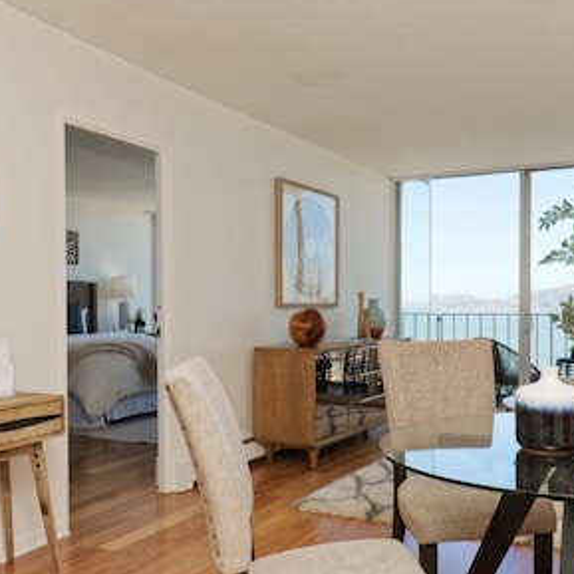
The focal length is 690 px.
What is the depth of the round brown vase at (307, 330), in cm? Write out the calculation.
Opposite edges: (308, 307), (308, 348)
Actual span ≈ 28.2 cm
Span in the image = 348 − 307 = 41 px
Depth = focal length × actual span ÷ span in the image = 690 × 28.2 ÷ 41 = 474.6 cm
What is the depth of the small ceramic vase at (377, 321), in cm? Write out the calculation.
Opposite edges: (375, 298), (378, 339)
Actual span ≈ 35.7 cm
Span in the image = √((378 − 375)² + (339 − 298)²) = 41 px
Depth = focal length × actual span ÷ span in the image = 690 × 35.7 ÷ 41 = 600.8 cm
